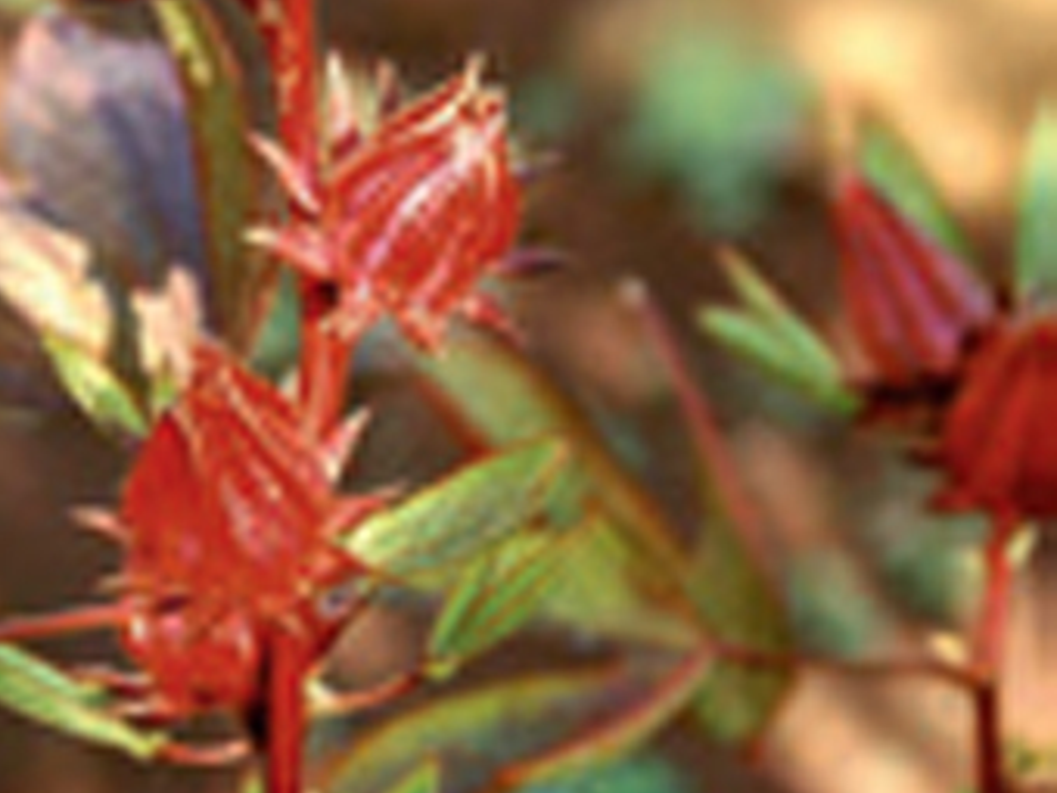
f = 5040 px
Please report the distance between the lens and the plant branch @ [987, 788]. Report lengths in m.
Around 0.73 meters.
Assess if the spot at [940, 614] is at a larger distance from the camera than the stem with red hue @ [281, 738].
Yep.
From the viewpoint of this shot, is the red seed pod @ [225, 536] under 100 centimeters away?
Yep.
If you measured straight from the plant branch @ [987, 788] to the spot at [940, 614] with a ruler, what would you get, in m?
approx 0.35 meters
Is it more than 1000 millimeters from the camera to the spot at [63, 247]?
Nope.
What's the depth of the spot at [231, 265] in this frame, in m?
0.71 meters, roughly.
